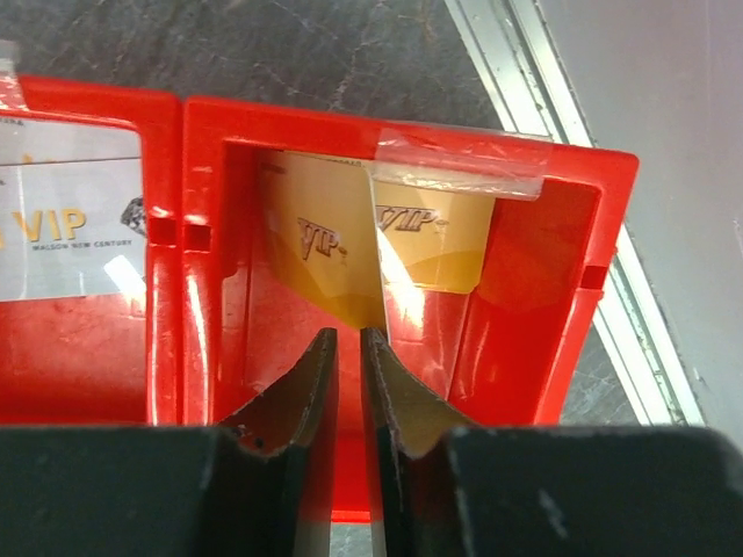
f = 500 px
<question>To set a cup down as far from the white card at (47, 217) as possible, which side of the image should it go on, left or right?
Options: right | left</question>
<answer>right</answer>
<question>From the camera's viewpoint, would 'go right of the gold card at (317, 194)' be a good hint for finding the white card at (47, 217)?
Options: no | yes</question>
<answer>no</answer>
